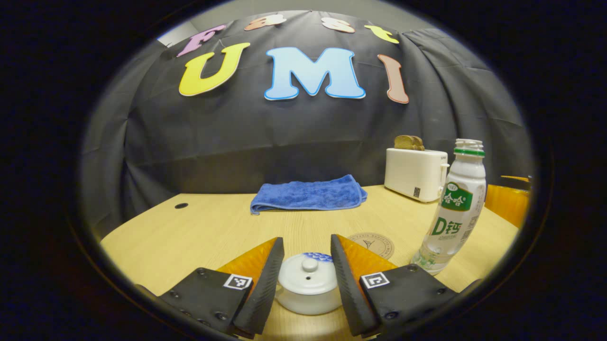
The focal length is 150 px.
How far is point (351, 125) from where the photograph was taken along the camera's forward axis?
20.57 inches

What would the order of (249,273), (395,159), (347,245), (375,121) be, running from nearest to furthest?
(249,273), (347,245), (395,159), (375,121)

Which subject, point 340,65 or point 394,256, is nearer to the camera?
point 394,256

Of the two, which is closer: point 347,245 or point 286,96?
point 347,245

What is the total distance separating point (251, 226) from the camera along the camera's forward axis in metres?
0.341

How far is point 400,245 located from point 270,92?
65.6 centimetres

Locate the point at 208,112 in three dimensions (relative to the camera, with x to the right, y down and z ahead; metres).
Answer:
(-0.393, -0.283, 0.481)

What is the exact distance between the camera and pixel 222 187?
56.5 cm

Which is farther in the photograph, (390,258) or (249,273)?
(390,258)

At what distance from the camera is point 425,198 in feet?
1.122

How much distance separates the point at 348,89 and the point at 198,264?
73.8 centimetres

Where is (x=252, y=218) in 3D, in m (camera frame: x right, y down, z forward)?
(-0.144, 0.145, 0.386)

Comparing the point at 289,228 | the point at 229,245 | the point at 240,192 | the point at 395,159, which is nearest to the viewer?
the point at 229,245

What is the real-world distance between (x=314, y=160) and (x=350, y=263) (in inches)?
19.03

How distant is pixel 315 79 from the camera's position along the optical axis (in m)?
0.479

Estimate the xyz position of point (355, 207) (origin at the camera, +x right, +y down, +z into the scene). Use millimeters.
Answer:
(151, 116, 412)

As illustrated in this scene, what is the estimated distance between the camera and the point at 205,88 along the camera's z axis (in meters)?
0.431

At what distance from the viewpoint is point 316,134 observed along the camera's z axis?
528 mm

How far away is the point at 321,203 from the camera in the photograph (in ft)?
1.436

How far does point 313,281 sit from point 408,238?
25.8 cm

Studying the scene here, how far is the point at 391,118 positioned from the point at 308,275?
657 mm

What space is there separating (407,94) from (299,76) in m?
0.501

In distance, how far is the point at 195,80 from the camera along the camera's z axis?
0.413m
